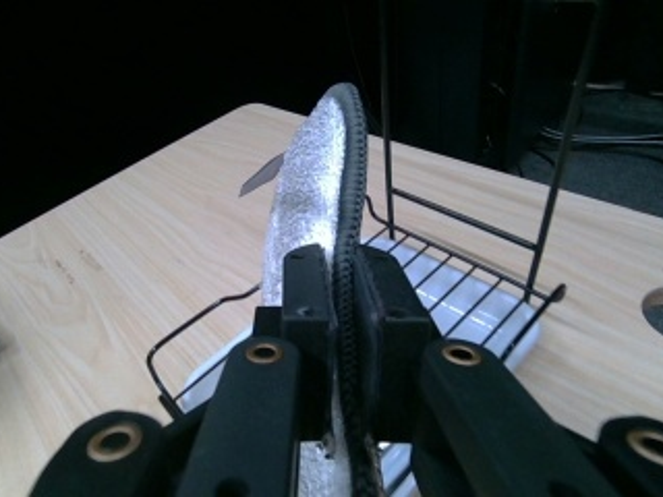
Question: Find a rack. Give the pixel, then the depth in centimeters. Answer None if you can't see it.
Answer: (475,301), 29cm

